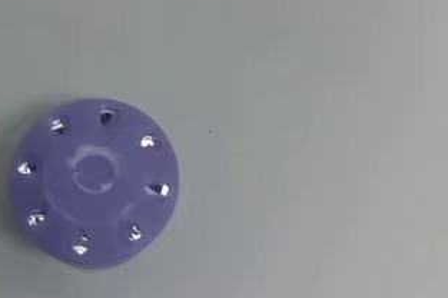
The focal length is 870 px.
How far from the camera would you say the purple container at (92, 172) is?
Somewhere near 384 millimetres.
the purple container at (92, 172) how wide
That'd be about 74 millimetres.
